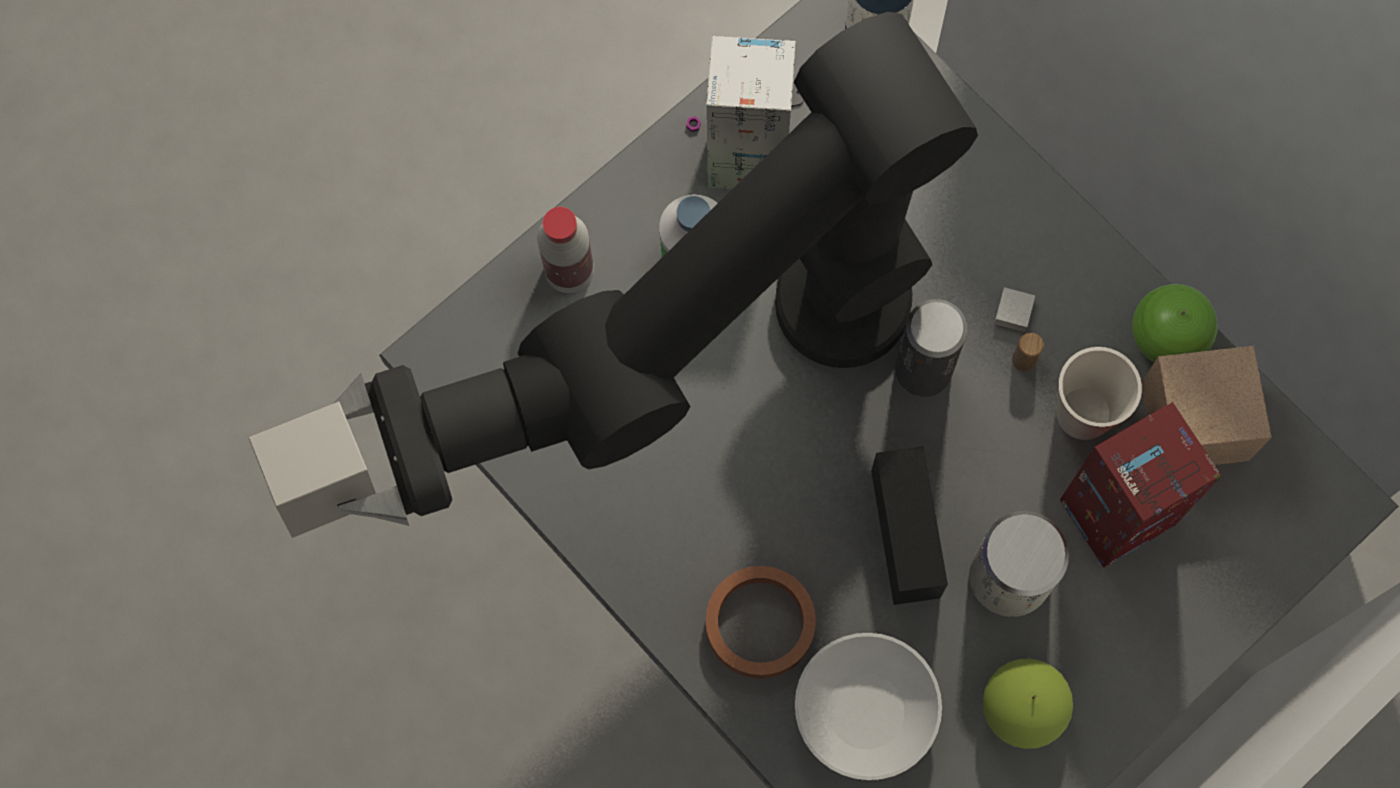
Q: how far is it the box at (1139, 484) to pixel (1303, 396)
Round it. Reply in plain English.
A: 3ft or so.
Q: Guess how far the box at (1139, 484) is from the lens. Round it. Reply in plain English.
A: Close to 6ft.
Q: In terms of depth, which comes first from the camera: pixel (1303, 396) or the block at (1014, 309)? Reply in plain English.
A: It's the block at (1014, 309).
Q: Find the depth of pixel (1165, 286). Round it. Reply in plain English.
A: 7ft from the camera.
